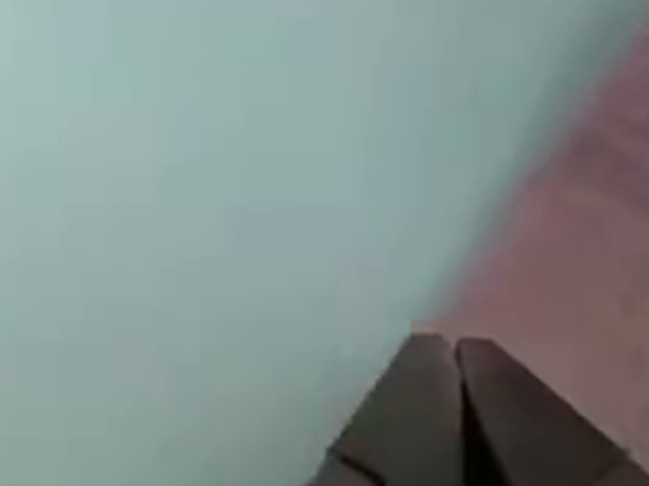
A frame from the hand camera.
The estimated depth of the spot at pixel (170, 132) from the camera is 14.5 cm.
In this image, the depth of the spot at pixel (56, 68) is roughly 14.7 cm.
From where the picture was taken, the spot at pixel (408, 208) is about 14.3 cm away.
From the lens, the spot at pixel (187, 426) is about 13.2 cm away.
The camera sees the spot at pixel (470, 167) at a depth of 14.5 cm.
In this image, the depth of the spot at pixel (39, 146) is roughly 14.3 cm.
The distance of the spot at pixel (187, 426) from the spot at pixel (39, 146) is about 4.8 cm.
